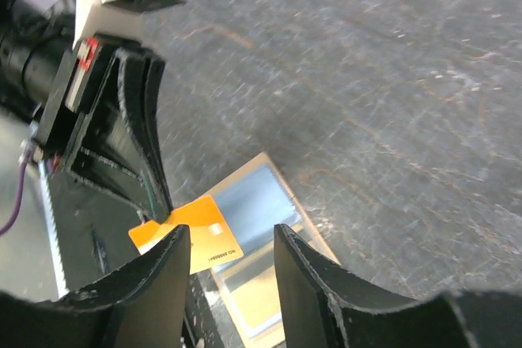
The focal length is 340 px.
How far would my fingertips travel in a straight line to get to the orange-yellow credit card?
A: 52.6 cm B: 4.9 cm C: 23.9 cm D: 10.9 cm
D
